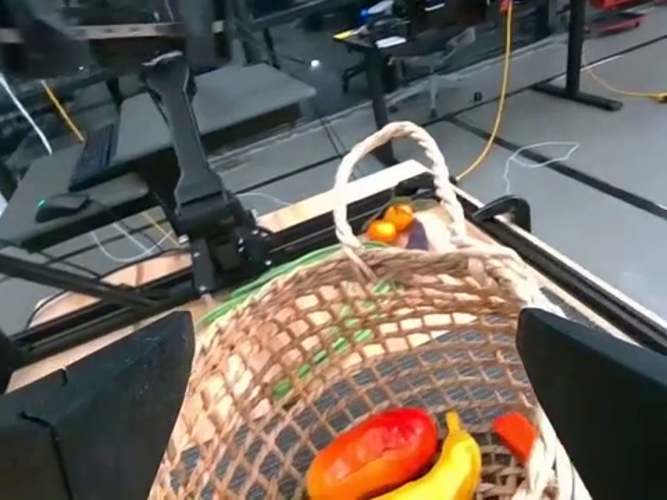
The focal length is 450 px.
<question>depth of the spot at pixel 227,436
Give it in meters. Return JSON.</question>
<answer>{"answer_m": 0.343}</answer>
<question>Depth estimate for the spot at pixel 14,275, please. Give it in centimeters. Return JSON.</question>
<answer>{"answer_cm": 59.5}</answer>
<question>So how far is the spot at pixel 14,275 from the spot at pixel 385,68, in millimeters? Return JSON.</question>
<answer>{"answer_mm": 3327}</answer>
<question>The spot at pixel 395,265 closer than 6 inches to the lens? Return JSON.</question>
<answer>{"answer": false}</answer>
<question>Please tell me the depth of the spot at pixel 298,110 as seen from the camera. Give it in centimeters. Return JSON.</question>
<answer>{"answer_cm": 101.9}</answer>
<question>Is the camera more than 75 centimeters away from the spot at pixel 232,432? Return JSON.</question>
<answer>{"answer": false}</answer>
